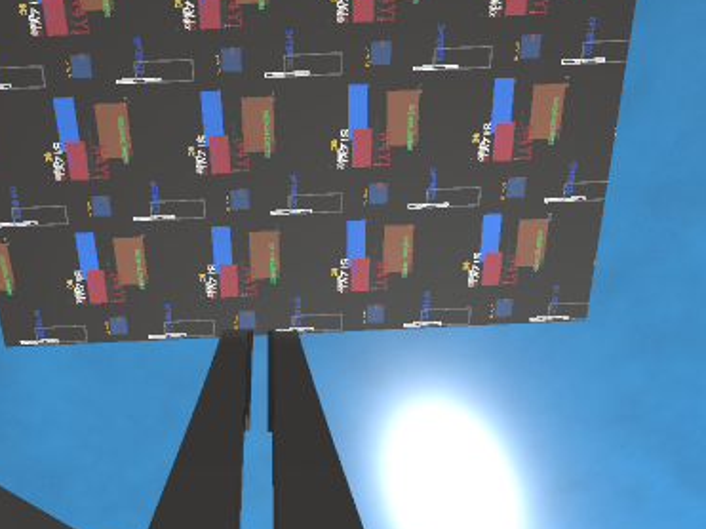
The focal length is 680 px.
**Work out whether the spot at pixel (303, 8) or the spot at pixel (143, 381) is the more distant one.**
the spot at pixel (143, 381)

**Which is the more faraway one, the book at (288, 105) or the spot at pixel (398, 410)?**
the spot at pixel (398, 410)

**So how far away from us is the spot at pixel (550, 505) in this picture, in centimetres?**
36.1 centimetres

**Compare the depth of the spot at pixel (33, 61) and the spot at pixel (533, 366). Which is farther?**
the spot at pixel (533, 366)

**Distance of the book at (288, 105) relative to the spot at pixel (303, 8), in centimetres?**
3.3 centimetres

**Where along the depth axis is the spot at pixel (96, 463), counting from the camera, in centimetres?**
31.6 centimetres

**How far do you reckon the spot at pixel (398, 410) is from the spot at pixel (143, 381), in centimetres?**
11.7 centimetres

